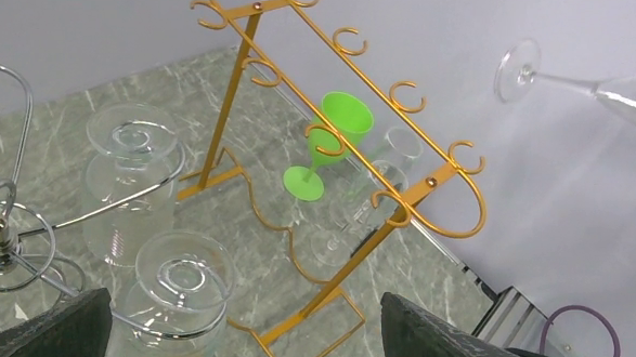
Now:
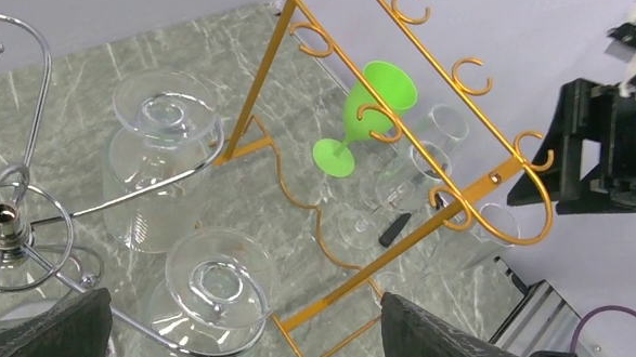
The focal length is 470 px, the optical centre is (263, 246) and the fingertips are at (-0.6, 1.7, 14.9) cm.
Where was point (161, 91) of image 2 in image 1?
[128, 120]
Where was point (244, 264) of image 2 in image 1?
[205, 260]
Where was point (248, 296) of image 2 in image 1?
[210, 286]
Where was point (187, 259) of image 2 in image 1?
[155, 258]
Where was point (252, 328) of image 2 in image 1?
[214, 310]
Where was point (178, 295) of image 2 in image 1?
[148, 287]
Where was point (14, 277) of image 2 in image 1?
[4, 283]
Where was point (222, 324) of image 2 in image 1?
[187, 307]
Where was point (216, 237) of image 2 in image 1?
[179, 238]
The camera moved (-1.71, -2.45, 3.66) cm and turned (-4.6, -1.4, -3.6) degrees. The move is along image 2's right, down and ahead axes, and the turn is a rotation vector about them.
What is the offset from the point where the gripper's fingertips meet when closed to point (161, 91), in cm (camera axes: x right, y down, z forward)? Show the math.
Same point in image 1: (128, 120)
Lens distortion: small
With the camera's turn undone = (128, 120) rotated by (4.6, 1.4, 3.6) degrees = (147, 71)
Shift in y = 71 - 91 = -20 px
Pixels from centre = 71 - 246 = -175 px
Depth = (focal length × move down - pixels from centre × move ahead) / shift = (470 × (-2.45) - (-175) × 3.66) / (-20) = (-1151.5 - (-640.5)) / (-20) = -511 / (-20) = 25.6 cm
Right of the camera = (x - centre x) × depth / focal length = (161 - 263) × 25.6 / 470 = -5.6 cm
Down from the camera = (y - centre y) × depth / focal length = (91 - 246) × 25.6 / 470 = -8.4 cm
From the fingertips = (right, down, depth) - fingertips = (-5.6, -8.4, 25.6) - (-0.6, 1.7, 14.9) = (-5.0, -10.1, 10.7) cm
Between the fingers? no
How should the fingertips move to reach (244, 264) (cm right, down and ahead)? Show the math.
Same point in image 1: (205, 260)
Lens distortion: small
With the camera's turn undone = (205, 260) rotated by (4.6, 1.4, 3.6) degrees = (217, 219)
Shift in y = 219 - 264 = -45 px
Pixels from centre = 219 - 246 = -27 px
Depth = (focal length × move down - pixels from centre × move ahead) / shift = (470 × (-2.45) - (-27) × 3.66) / (-45) = (-1151.5 - (-98.82)) / (-45) = -1052.68 / (-45) = 23.4 cm
Right of the camera = (x - centre x) × depth / focal length = (244 - 263) × 23.4 / 470 = -0.9 cm
Down from the camera = (y - centre y) × depth / focal length = (264 - 246) × 23.4 / 470 = 0.9 cm
From the fingertips = (right, down, depth) - fingertips = (-0.9, 0.9, 23.4) - (-0.6, 1.7, 14.9) = (-0.3, -0.8, 8.5) cm
Between the fingers? no
